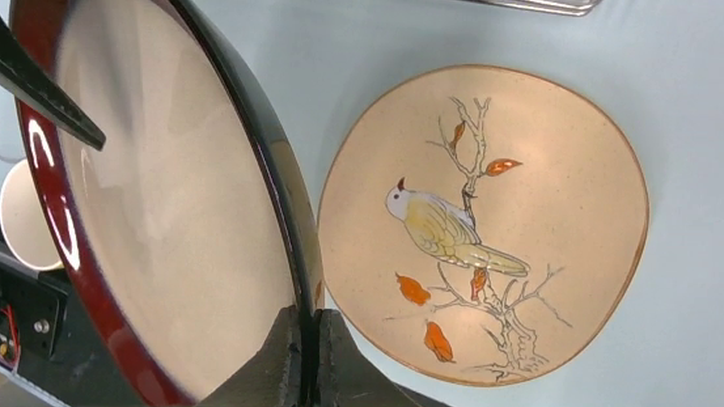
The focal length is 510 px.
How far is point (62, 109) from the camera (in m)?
0.152
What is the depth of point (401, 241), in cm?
36.0
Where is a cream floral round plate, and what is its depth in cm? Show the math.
Location: (483, 211)
Opposite edges: (339, 153), (622, 294)
Size in the image = √((622 − 339)² + (294 − 153)²) = 316 px
Real size ≈ 19.7 cm
Depth = focal length × real size / size in the image = 510 × 19.7 / 316 = 31.8 cm
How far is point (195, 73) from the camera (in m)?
0.151
